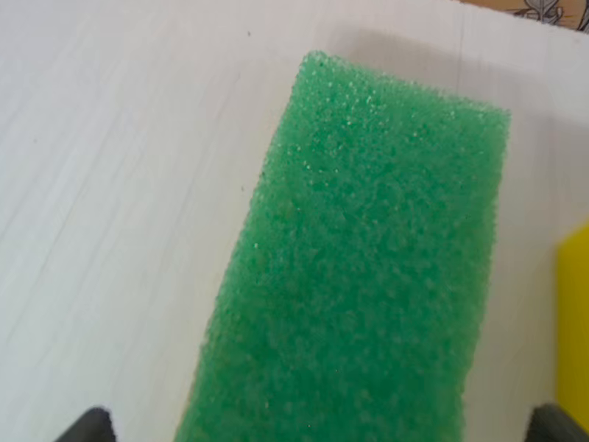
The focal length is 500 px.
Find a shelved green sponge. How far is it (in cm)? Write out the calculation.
Position in the image: (356, 295)
Edges: (230, 265), (476, 344)
Apparent span = √((476 - 230)² + (344 - 265)²) = 258 px
Physical span ≈ 6.4 cm
Distance = focal length · physical span / apparent span = 500 · 6.4 / 258 = 12.4 cm
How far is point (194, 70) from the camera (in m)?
0.18
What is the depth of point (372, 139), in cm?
14.6
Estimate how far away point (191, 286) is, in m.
0.14
